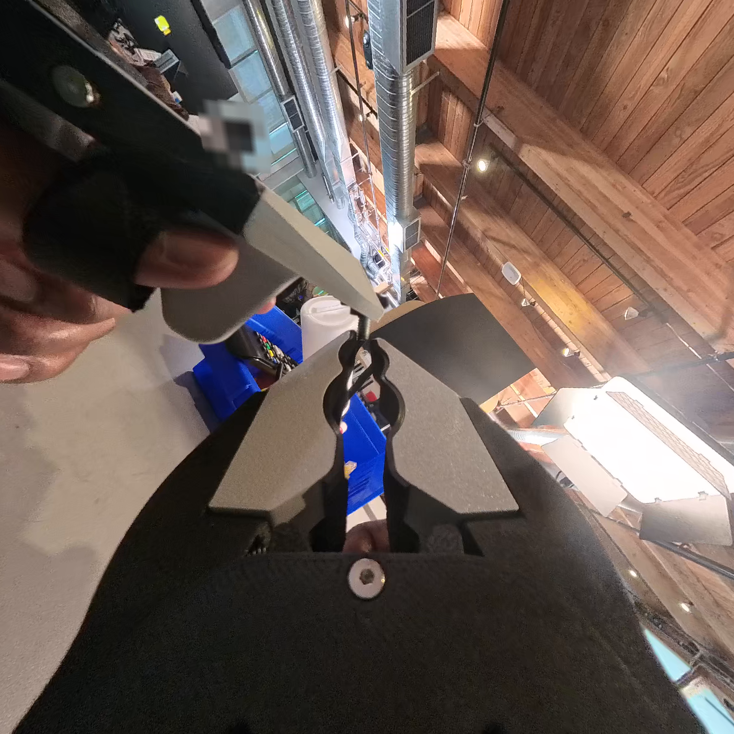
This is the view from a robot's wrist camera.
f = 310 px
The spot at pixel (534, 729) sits 37 mm from the camera.
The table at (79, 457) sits 155 mm from the camera.
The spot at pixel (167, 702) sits 38 mm from the camera.
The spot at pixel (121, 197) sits 75 mm from the camera.
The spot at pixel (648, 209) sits 2232 mm from the camera.
